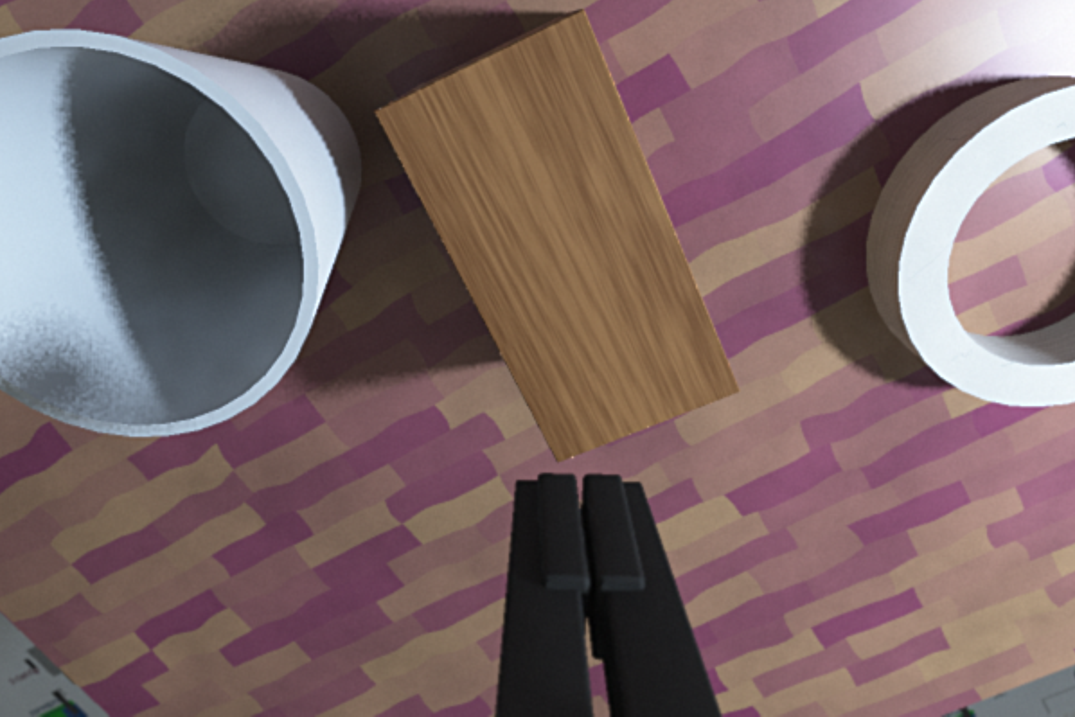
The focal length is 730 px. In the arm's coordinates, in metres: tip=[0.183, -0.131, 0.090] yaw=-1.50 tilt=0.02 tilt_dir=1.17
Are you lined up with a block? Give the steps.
Block: pixel (561, 236)
Where the gripper would land: (556, 295)
Offset right in the picture ~ 0.001 m
Offset up in the picture ~ 0.016 m
Picture right, in the arm's axes = (cos(yaw), sin(yaw)) = (cos(-1.50), sin(-1.50)) = (0.071, -0.997)
Picture up, in the arm's axes = (-sin(yaw), cos(yaw)) = (0.997, 0.071)
Move = offset right * picture right + offset up * picture up = 0.001 * (0.071, -0.997) + 0.016 * (0.997, 0.071) = (0.016, 0.000) m
Target = tip + move = (0.183, -0.131) + (0.016, 0.000) = (0.199, -0.131) m
Distance to move = sqrt(0.016**2 + 0.000**2) = 0.016 m
Lined up (within 0.02 m)? 0.016 < 0.02, so yes
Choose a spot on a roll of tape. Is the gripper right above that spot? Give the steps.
Roll of tape: pixel (932, 221)
Where the gripper would land: (556, 295)
Offset right in the picture ~ 0.117 m
Offset up in the picture ~ 0.010 m
Picture right, in the arm's axes = (cos(yaw), sin(yaw)) = (cos(-1.50), sin(-1.50)) = (0.071, -0.997)
Picture up, in the arm's axes = (-sin(yaw), cos(yaw)) = (0.997, 0.071)
Move = offset right * picture right + offset up * picture up = 0.117 * (0.071, -0.997) + 0.010 * (0.997, 0.071) = (0.018, -0.116) m
Target = tip + move = (0.183, -0.131) + (0.018, -0.116) = (0.201, -0.247) m
Distance to move = sqrt(0.018**2 + (-0.116)**2) = 0.117 m
Lined up (within 0.02 m)? 0.117 >= 0.02, so no
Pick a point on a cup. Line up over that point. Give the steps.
Cup: pixel (137, 225)
Where the gripper would land: (556, 295)
Offset right in the picture ~ -0.123 m
Offset up in the picture ~ 0.005 m
Picture right, in the arm's axes = (cos(yaw), sin(yaw)) = (cos(-1.50), sin(-1.50)) = (0.071, -0.997)
Picture up, in the arm's axes = (-sin(yaw), cos(yaw)) = (0.997, 0.071)
Move = offset right * picture right + offset up * picture up = -0.123 * (0.071, -0.997) + 0.005 * (0.997, 0.071) = (-0.004, 0.123) m
Target = tip + move = (0.183, -0.131) + (-0.004, 0.123) = (0.179, -0.008) m
Distance to move = sqrt((-0.004)**2 + 0.123**2) = 0.123 m
Lined up before the move (within 0.02 m)? 0.123 >= 0.02, so no
